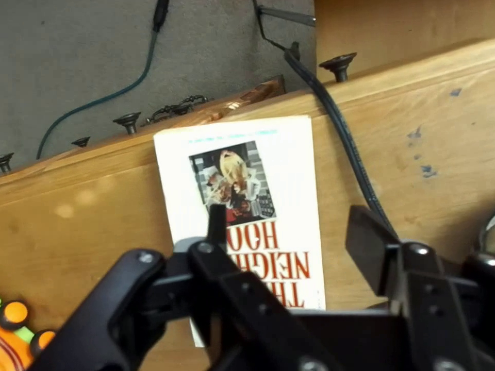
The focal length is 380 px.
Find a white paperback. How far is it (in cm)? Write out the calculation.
Location: (237, 165)
Edge pixels: (169, 223), (317, 212)
Span in the image = √((317 - 169)² + (223 - 212)²) = 148 px
Real span ≈ 10.7 cm
Distance from the camera = focal length · real span / span in the image = 380 · 10.7 / 148 = 27.5 cm
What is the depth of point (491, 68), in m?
0.22
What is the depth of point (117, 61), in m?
1.08
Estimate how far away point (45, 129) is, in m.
1.23
